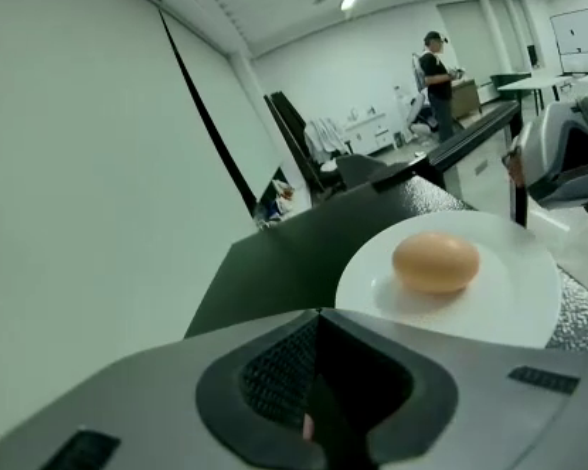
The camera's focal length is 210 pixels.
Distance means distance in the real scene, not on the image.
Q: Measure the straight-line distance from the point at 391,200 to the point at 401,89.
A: Approximately 4.58 m.
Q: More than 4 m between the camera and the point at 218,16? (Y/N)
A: N
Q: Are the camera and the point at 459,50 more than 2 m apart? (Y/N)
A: Y
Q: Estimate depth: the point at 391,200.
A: The camera is 0.28 m from the point at 391,200.
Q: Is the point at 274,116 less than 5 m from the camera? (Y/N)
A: Y
